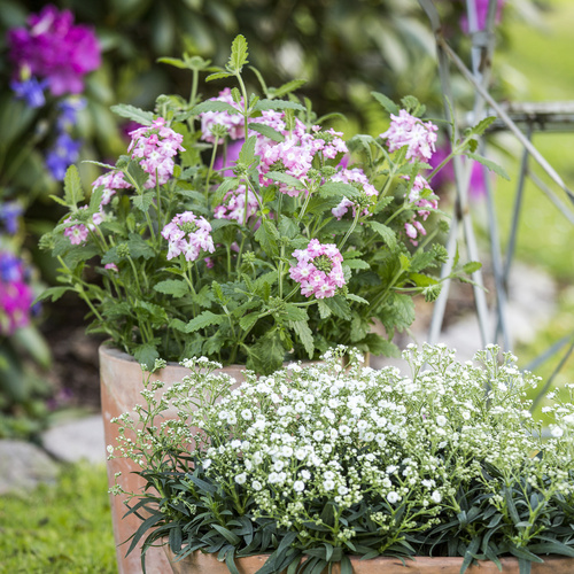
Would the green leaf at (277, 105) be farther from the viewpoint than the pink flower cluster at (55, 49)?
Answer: no
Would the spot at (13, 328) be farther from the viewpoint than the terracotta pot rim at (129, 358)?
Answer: yes
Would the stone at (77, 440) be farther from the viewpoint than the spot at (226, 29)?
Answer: no
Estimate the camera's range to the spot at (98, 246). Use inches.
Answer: 42.4 in
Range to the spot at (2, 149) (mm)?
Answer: 1777 mm
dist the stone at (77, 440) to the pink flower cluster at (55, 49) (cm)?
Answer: 59.8 cm
